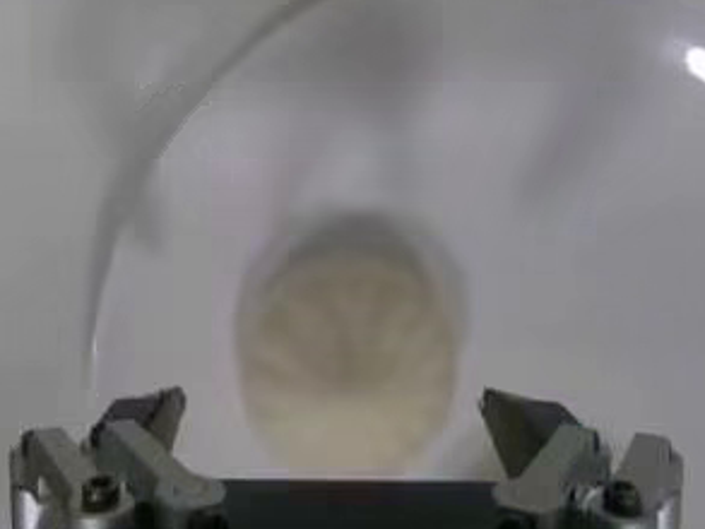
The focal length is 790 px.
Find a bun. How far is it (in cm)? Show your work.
Location: (350, 340)
Edges: (239, 361), (453, 361)
Size in pixels = 453 − 239 = 214 px
True size ≈ 8.2 cm
Distance = focal length × true size ÷ size in pixels = 790 × 8.2 ÷ 214 = 30.3 cm
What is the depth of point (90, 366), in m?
0.286
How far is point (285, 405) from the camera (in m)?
0.300
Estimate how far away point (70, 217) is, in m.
0.296
